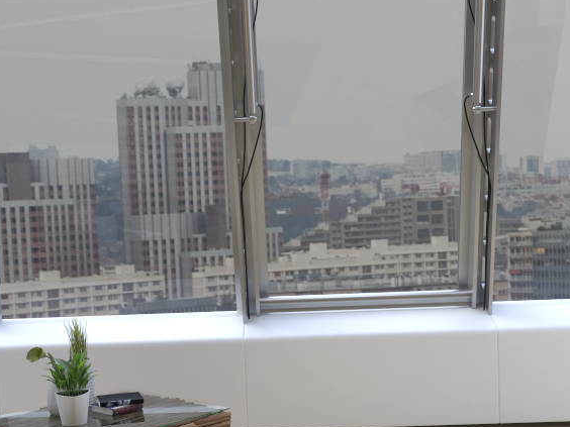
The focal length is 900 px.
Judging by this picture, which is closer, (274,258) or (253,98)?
(253,98)

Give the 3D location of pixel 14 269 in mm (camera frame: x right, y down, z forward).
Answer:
(-1790, 368, 5883)

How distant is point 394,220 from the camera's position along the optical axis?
578cm

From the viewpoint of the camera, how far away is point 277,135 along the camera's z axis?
562 cm

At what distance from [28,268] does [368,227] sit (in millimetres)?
2250

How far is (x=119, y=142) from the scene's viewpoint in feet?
18.5

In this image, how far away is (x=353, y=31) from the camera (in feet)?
17.8

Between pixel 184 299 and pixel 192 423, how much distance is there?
172 cm

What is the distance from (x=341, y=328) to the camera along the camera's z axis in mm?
5521

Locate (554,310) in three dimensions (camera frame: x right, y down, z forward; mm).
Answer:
(1691, 611, 5642)

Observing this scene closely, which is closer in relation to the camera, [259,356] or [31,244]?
[259,356]

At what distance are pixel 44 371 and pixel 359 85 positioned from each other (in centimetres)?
262

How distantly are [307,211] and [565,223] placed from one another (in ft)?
5.41

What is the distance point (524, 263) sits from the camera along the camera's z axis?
5862 mm

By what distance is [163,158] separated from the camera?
5665 mm

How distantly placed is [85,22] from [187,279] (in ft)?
5.70

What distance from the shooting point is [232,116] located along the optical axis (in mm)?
5258

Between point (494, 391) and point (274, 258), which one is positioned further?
point (274, 258)

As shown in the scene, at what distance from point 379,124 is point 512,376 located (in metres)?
1.74

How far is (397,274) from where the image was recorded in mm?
5885

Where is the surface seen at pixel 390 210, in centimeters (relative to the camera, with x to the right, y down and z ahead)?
(67, -2, 576)
